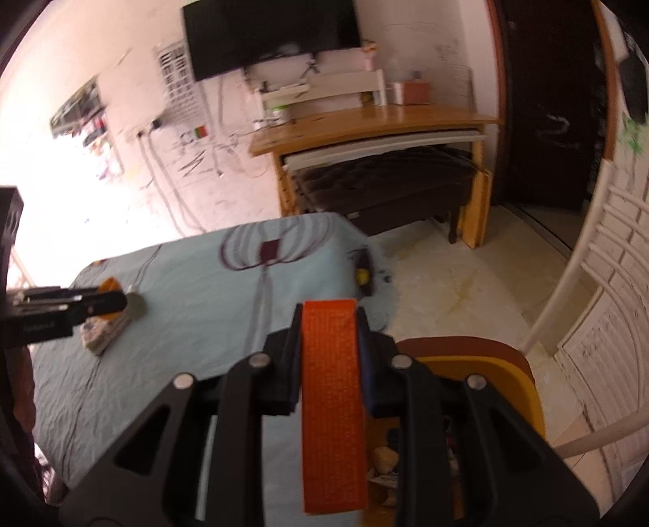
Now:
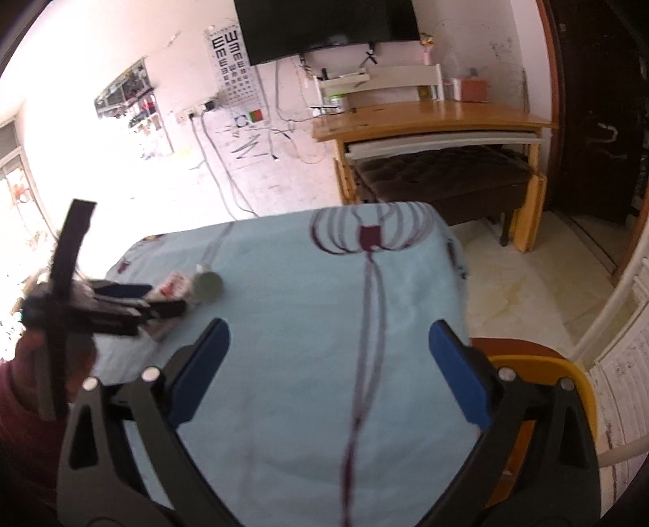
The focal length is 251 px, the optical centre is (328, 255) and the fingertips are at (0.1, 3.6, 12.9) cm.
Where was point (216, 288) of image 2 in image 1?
[142, 306]
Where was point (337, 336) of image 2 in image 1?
[227, 347]
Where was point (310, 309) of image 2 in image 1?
[209, 323]
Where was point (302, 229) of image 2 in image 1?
[213, 248]
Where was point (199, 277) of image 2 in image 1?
[129, 297]
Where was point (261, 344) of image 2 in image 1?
[170, 355]
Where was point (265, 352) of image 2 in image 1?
[171, 362]
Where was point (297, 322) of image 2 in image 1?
[197, 335]
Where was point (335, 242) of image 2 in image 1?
[239, 259]
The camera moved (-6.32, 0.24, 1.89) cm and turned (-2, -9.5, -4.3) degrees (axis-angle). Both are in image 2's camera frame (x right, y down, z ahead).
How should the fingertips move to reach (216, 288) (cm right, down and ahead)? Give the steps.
Same point in image 1: (142, 306)
Lens distortion: too large to triangulate
Depth ≈ 23.9 cm
Right of the camera ≈ -11.6 cm
Down from the camera ≈ 3.4 cm
From the fingertips = (right, down, depth) - fingertips = (-11.6, 3.4, 23.9) - (0.1, 3.6, 12.9) = (-11.7, -0.2, 11.0) cm
Would the fingertips close on that exact spot? no
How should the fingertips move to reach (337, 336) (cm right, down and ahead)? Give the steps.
Same point in image 1: (227, 347)
Lens distortion: too large to triangulate
Depth ≈ 17.8 cm
Right of the camera ≈ 0.7 cm
Down from the camera ≈ 6.0 cm
From the fingertips = (right, down, depth) - fingertips = (0.7, 6.0, 17.8) - (0.1, 3.6, 12.9) = (0.6, 2.4, 4.9) cm
Would the fingertips close on that exact spot? no
